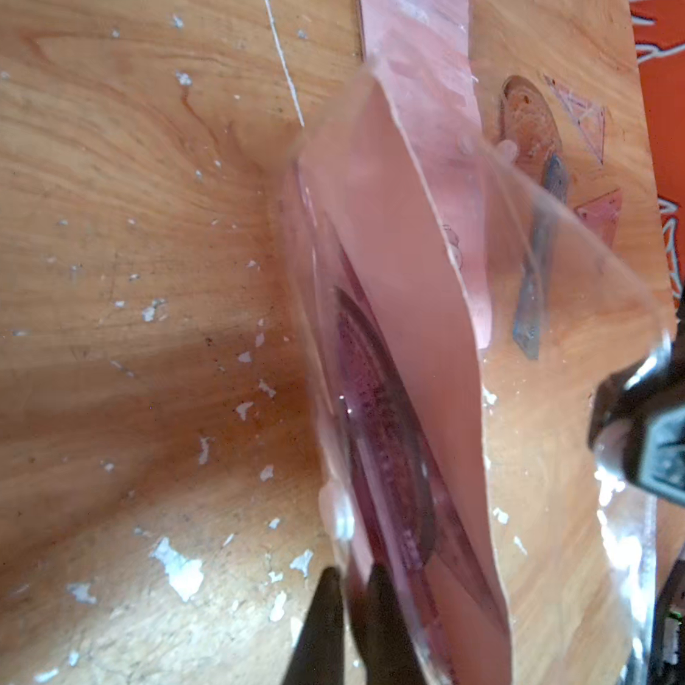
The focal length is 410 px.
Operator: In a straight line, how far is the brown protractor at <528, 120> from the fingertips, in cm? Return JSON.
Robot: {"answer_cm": 32.6}
